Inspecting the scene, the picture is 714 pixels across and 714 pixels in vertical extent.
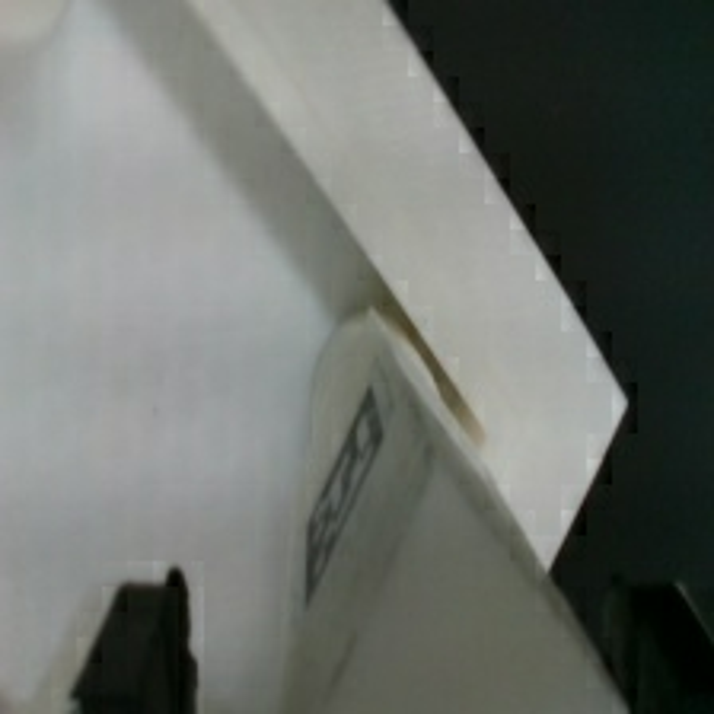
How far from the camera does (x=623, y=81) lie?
146 mm

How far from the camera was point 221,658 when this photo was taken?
0.151m

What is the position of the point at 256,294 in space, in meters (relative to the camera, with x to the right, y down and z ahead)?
(-0.029, -0.009, 0.140)

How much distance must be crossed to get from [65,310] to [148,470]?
0.032 m

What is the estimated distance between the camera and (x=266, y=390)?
0.143 meters

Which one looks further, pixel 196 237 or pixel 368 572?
pixel 196 237

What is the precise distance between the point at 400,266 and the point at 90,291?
83 millimetres

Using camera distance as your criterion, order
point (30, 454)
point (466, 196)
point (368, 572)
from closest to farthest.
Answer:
point (368, 572) → point (466, 196) → point (30, 454)

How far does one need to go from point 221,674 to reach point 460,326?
0.093 metres

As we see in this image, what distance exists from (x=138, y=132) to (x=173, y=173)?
0.010 meters

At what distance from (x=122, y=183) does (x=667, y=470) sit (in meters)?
0.170

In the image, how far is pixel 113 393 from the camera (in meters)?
0.139

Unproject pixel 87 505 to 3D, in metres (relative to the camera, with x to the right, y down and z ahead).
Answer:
(-0.077, 0.024, 0.142)

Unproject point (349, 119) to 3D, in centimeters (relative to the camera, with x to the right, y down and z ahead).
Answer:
(-0.3, -2.9, 11.3)

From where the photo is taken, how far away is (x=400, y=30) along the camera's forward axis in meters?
0.112

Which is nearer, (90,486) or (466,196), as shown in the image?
(466,196)

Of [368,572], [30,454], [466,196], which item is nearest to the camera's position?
[368,572]

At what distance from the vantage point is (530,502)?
0.425ft

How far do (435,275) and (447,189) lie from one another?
0.012 m

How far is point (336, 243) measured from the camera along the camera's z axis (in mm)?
141

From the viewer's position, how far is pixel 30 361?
136mm

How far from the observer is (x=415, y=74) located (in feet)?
0.371

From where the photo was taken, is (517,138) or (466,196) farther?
(517,138)
